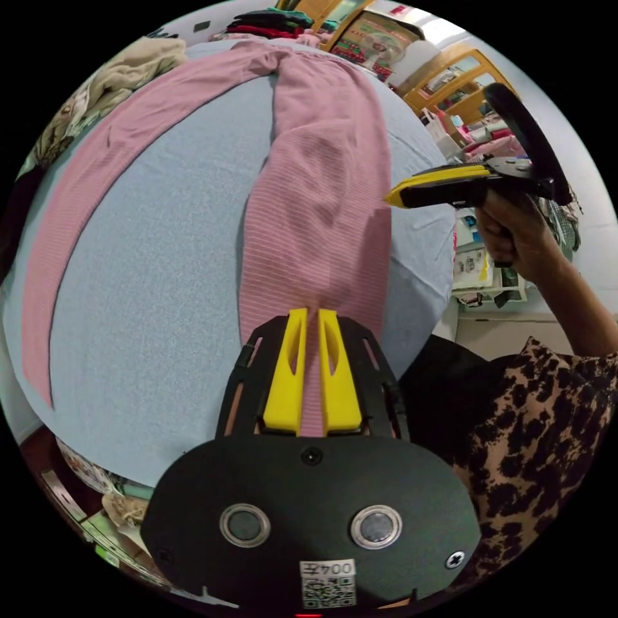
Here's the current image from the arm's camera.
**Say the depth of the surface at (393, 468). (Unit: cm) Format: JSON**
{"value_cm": 4.0}

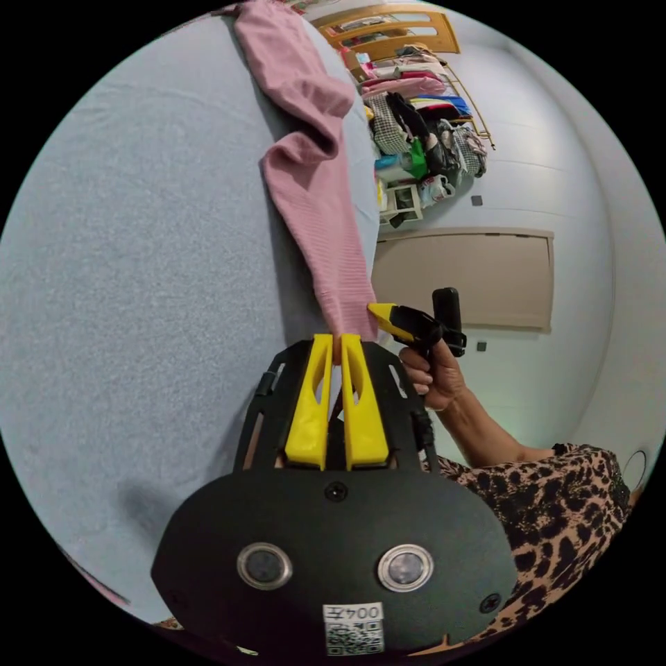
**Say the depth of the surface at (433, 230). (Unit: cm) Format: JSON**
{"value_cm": 152.8}

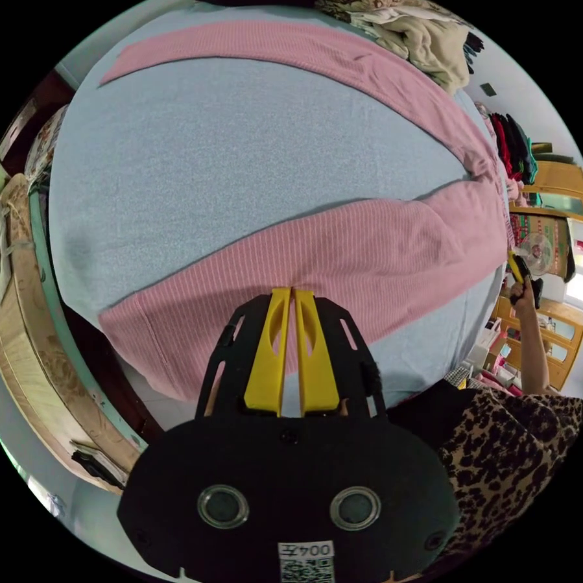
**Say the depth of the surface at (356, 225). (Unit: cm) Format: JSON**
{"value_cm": 15.0}

